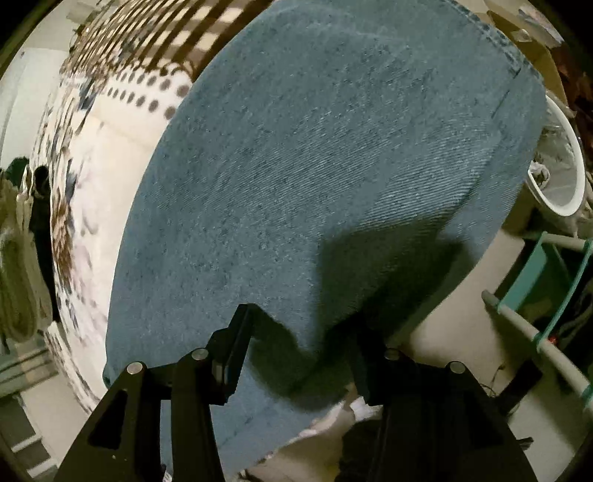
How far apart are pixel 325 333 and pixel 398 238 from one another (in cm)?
6.1

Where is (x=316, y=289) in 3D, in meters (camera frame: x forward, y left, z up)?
(0.110, -0.011, -0.018)

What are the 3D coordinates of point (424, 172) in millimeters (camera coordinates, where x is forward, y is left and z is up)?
(83, -56, 35)

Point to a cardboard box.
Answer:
(537, 48)

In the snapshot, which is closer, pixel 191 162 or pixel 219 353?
pixel 219 353

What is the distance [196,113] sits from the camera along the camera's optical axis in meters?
0.106

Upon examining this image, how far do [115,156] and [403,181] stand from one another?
0.772 feet

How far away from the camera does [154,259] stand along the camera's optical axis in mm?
138

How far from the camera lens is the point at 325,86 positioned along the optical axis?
0.283 ft

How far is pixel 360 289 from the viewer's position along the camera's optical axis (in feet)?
0.334

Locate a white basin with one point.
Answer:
[559,185]

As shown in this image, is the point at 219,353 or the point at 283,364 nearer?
the point at 219,353

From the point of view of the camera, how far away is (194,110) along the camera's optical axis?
4.17 inches

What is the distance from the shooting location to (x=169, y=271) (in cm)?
13.6

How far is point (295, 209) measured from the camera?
0.345 feet

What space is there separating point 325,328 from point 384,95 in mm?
118

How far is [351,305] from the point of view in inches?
4.12

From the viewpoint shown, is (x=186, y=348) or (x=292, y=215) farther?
(x=186, y=348)

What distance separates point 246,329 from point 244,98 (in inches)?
4.52
